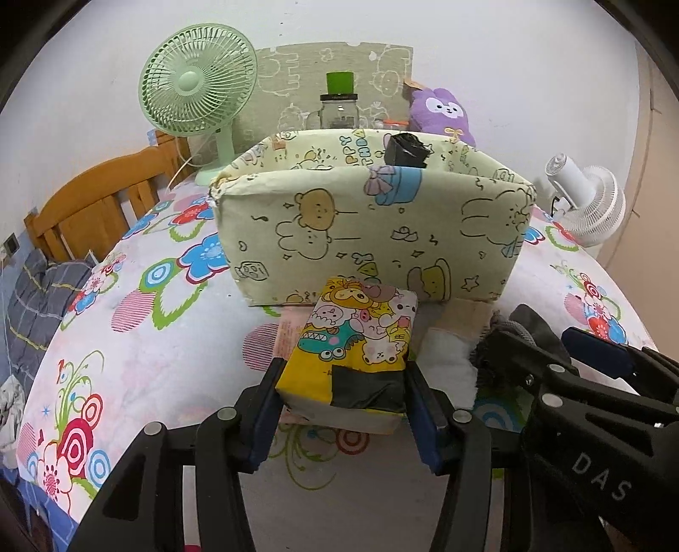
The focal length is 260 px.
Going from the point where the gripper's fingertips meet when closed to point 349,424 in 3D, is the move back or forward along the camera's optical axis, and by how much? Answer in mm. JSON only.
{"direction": "back", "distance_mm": 30}

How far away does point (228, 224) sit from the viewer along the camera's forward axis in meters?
0.13

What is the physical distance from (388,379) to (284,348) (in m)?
0.07

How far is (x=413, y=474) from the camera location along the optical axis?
0.342 ft

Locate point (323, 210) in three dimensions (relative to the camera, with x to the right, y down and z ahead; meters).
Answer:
(-0.009, -0.044, 0.127)

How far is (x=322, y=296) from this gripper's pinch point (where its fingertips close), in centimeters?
3.6

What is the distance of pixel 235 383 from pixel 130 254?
0.27 metres

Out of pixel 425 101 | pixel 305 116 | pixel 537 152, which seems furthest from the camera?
pixel 537 152

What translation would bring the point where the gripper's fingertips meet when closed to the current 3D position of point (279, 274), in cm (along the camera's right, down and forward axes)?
(-3.9, -4.8, 2.7)

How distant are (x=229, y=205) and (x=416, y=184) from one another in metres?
0.10

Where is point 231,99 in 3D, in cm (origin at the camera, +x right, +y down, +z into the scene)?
(-18.1, -32.1, 30.6)

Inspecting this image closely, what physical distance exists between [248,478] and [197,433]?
66 mm

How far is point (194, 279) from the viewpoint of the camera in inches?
8.52

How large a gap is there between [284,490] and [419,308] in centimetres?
14.5

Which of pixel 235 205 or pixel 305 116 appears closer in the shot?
pixel 235 205

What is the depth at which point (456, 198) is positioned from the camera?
12.2 cm

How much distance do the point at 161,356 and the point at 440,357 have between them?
0.19m

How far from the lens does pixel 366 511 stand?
0.302 feet

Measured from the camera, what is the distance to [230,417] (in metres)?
0.07

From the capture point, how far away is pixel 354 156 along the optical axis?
23.7 cm

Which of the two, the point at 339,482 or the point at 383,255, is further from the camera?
the point at 383,255

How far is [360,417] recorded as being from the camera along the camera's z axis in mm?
93

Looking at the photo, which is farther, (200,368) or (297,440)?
(200,368)

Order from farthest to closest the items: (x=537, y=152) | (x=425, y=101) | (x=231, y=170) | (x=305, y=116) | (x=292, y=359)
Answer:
(x=537, y=152) > (x=305, y=116) > (x=425, y=101) > (x=231, y=170) > (x=292, y=359)

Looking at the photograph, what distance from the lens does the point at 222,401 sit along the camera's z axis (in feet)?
0.44

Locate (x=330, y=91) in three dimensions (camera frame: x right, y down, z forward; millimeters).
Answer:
(-21, -381, 374)

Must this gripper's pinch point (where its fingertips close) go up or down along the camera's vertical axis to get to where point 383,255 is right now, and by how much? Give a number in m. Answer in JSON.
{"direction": "up", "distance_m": 0.059}
